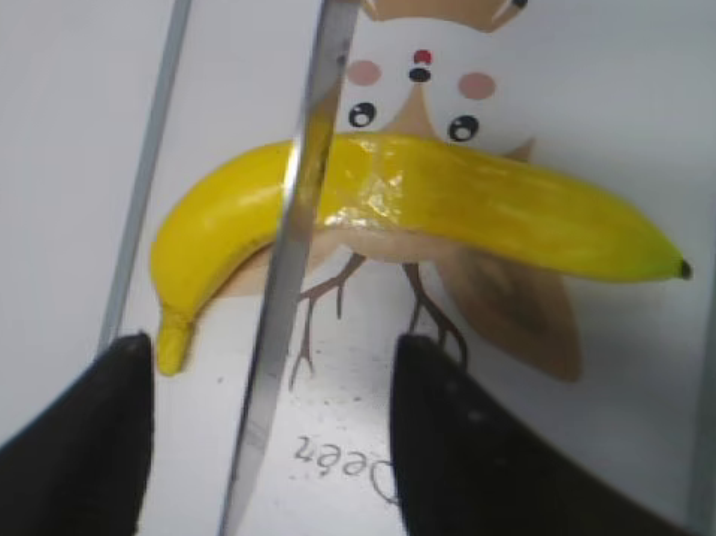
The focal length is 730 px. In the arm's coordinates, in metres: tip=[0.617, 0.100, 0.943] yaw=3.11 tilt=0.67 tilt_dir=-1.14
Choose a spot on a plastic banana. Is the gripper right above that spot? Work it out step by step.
Plastic banana: at (537, 217)
Spot straight below the gripper: (412, 380)
Offset right in the picture ≈ 0.046 m
Offset up in the picture ≈ 0.052 m
Picture right, in the arm's axes = (cos(yaw), sin(yaw)) = (cos(3.11), sin(3.11)) = (-1.000, 0.032)
Picture up, in the arm's axes = (-sin(yaw), cos(yaw)) = (-0.032, -1.000)
Move = offset right * picture right + offset up * picture up = 0.046 * (-1.000, 0.032) + 0.052 * (-0.032, -1.000) = (-0.048, -0.051) m
Goal = tip + move = (0.617, 0.100) + (-0.048, -0.051) = (0.569, 0.049) m
Length of the move = sqrt((-0.048)^2 + (-0.051)^2) = 0.070 m
Lined up (within 0.02 m)? 0.070 >= 0.02, so no
